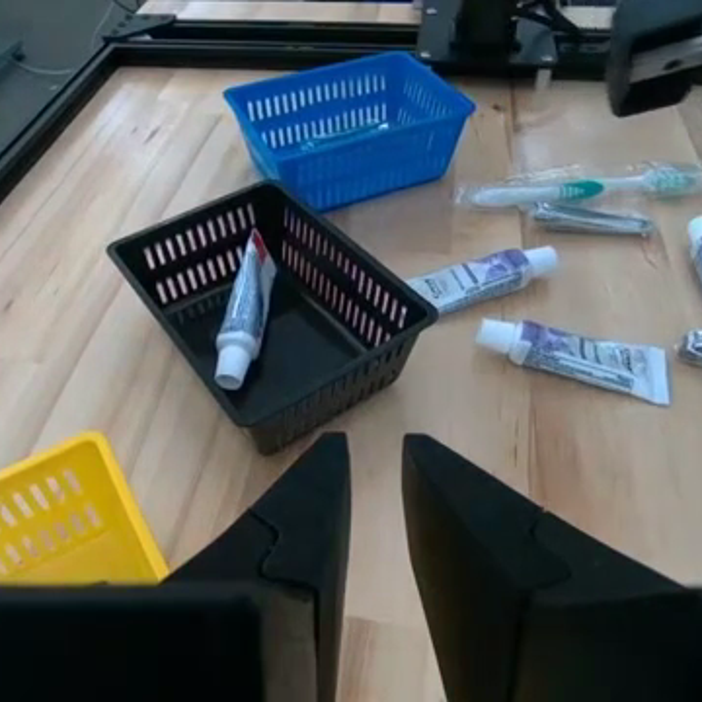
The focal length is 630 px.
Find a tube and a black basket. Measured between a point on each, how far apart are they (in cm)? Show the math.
Tube: at (615, 367), depth ≈ 33.5 cm
Black basket: at (346, 322), depth ≈ 36.6 cm
Offset in the image plane ≈ 14.4 cm
Depth offset = 36.6 − 33.5 = 3.1 cm
Straight-line distance = √(offset in the image plane² + depth offset²) = √(14.4² + 3.1²) = 14.7 cm
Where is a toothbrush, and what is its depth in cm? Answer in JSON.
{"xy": [667, 182], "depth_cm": 44.6}
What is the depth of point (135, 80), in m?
0.614
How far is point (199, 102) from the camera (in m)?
0.577
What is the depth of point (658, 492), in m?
0.293
